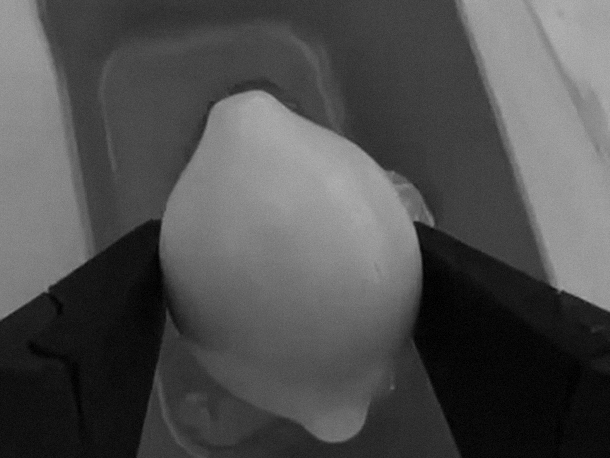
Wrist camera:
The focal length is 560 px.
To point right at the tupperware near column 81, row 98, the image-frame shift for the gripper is up.
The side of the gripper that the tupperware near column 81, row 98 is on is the left.
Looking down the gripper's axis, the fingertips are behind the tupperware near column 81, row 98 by five centimetres.
